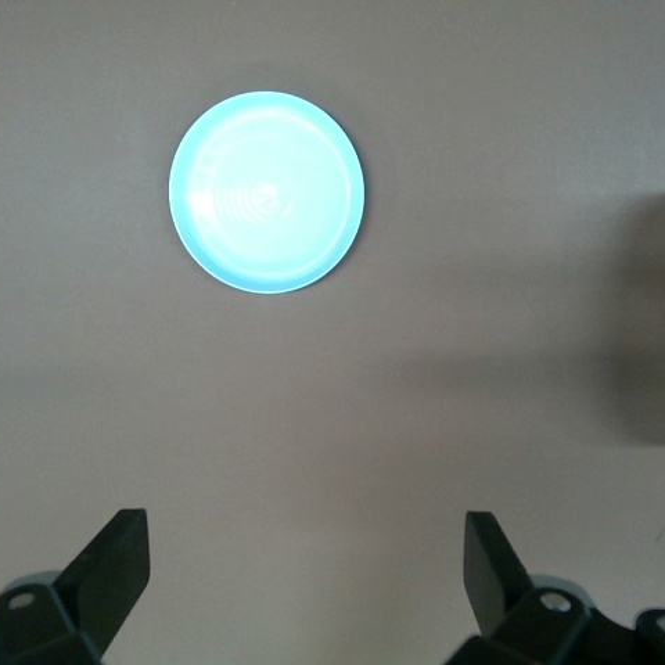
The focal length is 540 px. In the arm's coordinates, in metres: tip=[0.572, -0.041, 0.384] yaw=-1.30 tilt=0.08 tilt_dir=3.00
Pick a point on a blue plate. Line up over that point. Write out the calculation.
Blue plate: at (266, 179)
Going straight down, the gripper lands at: (341, 338)
Offset right in the picture ≈ -0.068 m
Offset up in the picture ≈ 0.157 m
Picture right, in the arm's axes = (cos(yaw), sin(yaw)) = (cos(-1.30), sin(-1.30)) = (0.267, -0.964)
Picture up, in the arm's axes = (-sin(yaw), cos(yaw)) = (0.964, 0.267)
Move = offset right × picture right + offset up × picture up = -0.068 × (0.267, -0.964) + 0.157 × (0.964, 0.267) = (0.133, 0.107) m
New position = tip + move = (0.572, -0.041) + (0.133, 0.107) = (0.705, 0.066) m
Distance to move = √(0.133² + 0.107²) = 0.171 m
Lined up already (within 0.02 m)? 0.171 ≥ 0.02, so no
